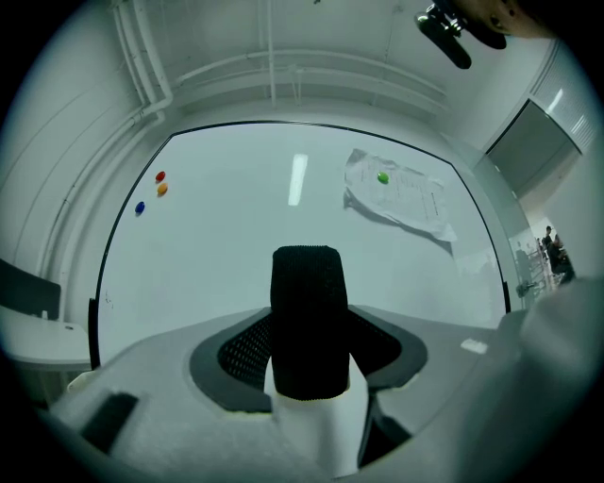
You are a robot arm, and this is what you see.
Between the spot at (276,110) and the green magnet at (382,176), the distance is 0.459 m.
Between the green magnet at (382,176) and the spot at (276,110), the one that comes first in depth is the green magnet at (382,176).
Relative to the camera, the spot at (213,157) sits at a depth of 0.288 m.
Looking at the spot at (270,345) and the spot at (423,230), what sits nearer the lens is the spot at (270,345).
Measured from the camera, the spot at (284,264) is 0.106 m away.
